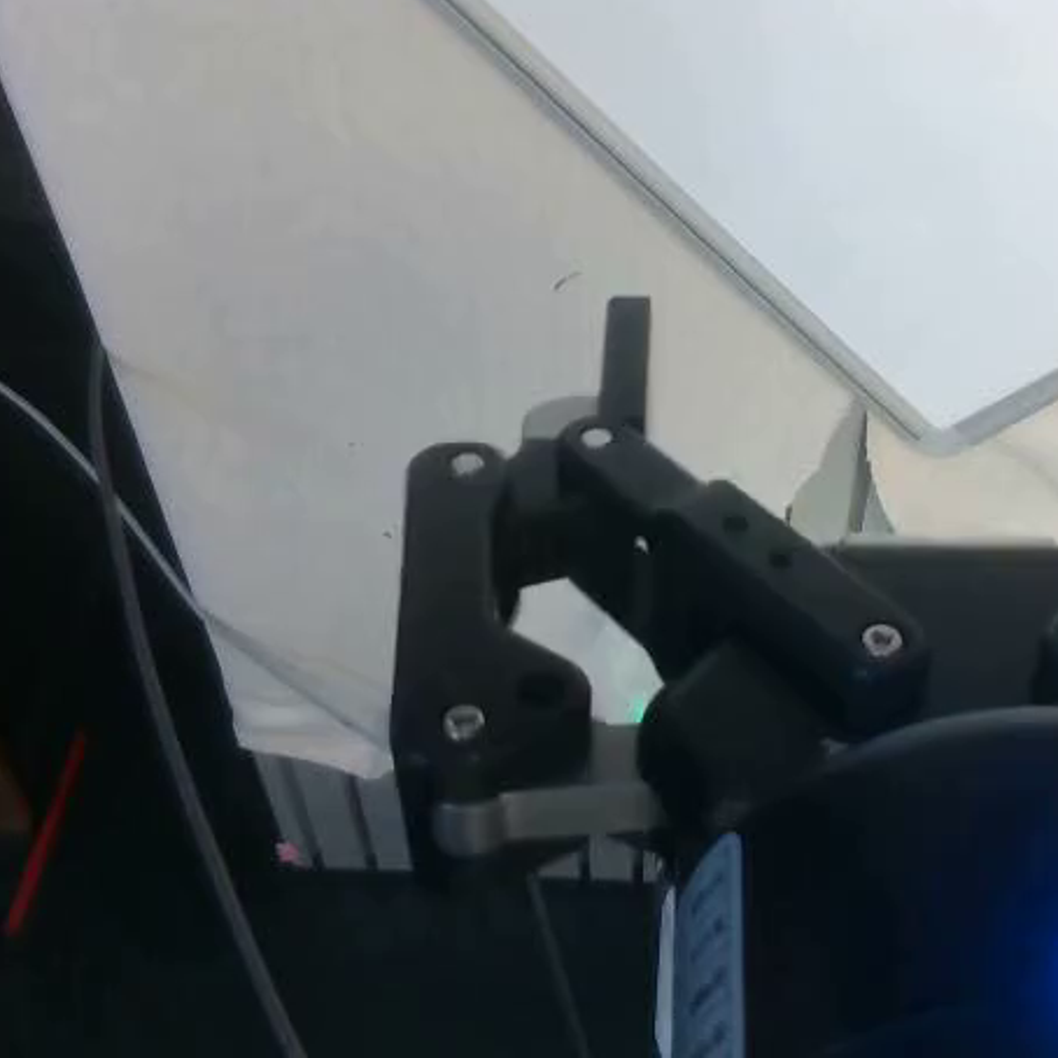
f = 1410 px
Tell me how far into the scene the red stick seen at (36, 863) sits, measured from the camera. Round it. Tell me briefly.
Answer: 42 in or so.
